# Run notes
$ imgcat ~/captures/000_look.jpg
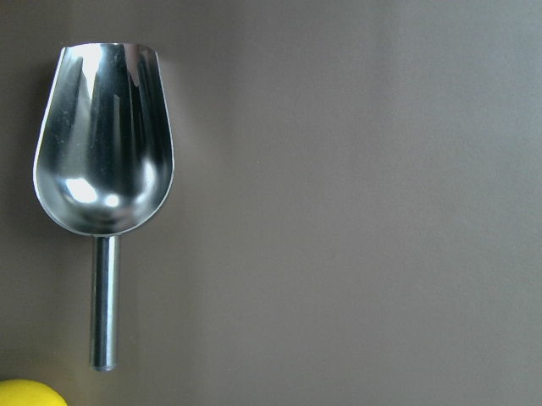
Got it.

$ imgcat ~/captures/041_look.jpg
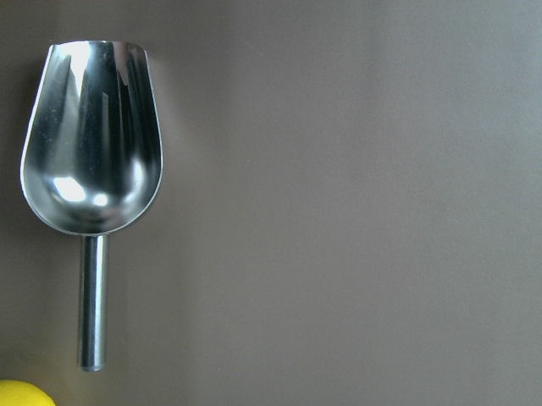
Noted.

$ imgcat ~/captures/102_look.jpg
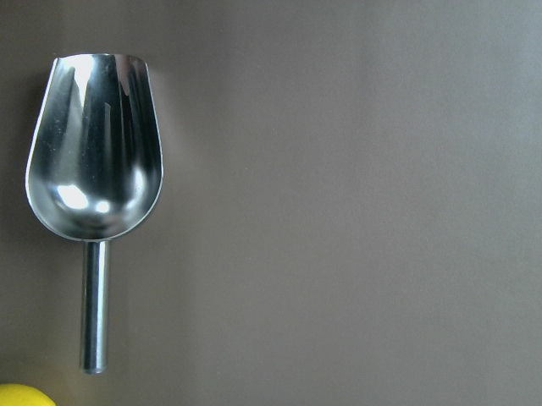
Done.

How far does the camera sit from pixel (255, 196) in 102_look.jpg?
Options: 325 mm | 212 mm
325 mm
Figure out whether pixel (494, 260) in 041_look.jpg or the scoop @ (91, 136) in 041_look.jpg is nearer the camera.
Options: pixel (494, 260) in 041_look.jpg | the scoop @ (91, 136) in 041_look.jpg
the scoop @ (91, 136) in 041_look.jpg
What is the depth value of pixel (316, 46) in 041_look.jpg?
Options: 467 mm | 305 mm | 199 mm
305 mm
